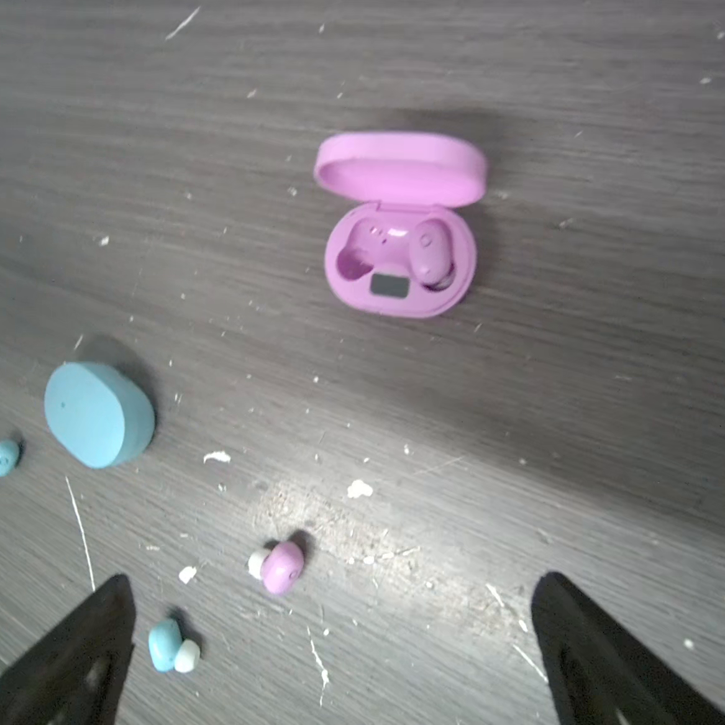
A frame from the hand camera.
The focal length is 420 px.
Question: What's the left-right and up-down distance between where the gripper is pointing and the pink oval plastic charging case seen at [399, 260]?
Answer: Right: 0.021 m; up: 0.046 m.

Question: how much further forward from the fingertips to the pink oval plastic charging case
Answer: 0.099 m.

